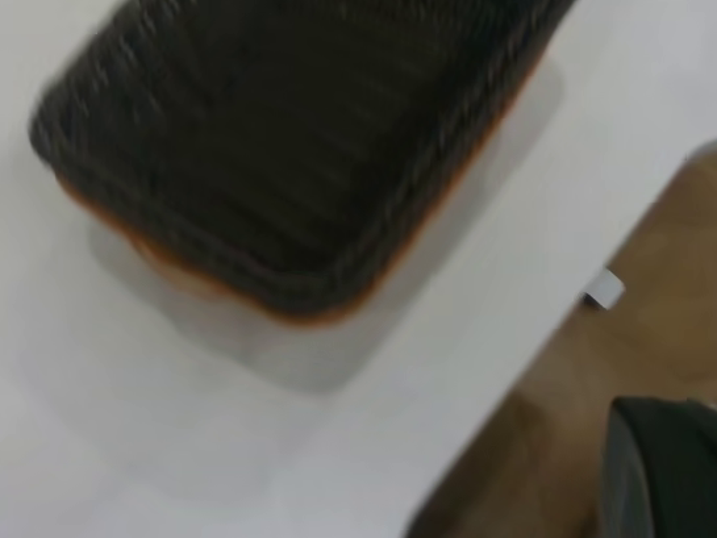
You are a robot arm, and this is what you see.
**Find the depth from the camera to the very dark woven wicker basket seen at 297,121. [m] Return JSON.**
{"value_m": 0.504}

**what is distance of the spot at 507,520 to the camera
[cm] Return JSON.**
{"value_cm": 122.2}

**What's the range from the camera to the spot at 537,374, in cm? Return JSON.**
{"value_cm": 130.9}

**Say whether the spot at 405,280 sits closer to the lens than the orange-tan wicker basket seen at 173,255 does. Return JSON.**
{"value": false}

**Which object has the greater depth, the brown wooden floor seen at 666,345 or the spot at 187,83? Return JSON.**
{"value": "brown wooden floor seen at 666,345"}

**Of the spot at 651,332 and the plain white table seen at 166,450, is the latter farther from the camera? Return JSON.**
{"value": false}

